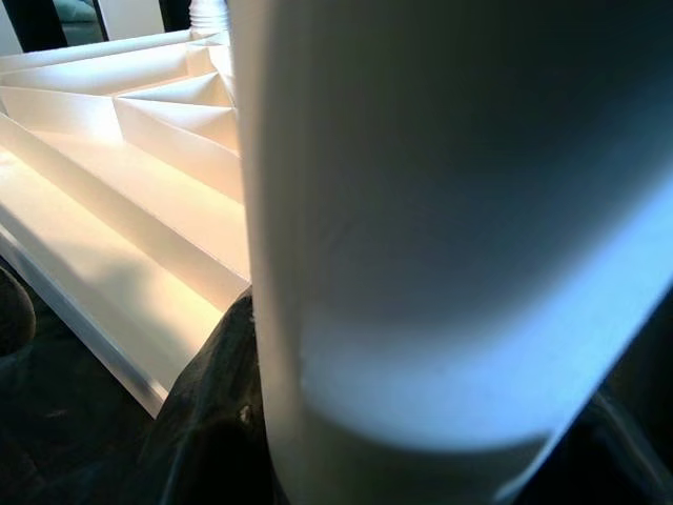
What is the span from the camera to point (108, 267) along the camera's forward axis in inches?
6.72

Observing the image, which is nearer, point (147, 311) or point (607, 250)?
point (607, 250)

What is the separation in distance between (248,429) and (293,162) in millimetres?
37

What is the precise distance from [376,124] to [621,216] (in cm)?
3.1

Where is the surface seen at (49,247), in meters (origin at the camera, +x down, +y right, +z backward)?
(0.001, -0.119, -0.177)

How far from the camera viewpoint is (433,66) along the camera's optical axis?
0.04m

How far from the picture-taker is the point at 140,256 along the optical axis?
0.585 feet

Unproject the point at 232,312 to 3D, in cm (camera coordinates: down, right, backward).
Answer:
(1.1, -1.7, -7.2)

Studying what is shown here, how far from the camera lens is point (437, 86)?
1.68 inches

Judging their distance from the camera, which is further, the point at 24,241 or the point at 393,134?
the point at 24,241

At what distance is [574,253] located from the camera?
52mm

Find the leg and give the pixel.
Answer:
(421,209)

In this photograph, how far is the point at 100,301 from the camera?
0.16 m

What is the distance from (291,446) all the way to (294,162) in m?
0.04

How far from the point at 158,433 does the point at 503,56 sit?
61 millimetres

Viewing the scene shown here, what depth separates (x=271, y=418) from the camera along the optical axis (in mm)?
60

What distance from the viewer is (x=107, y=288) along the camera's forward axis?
0.528ft
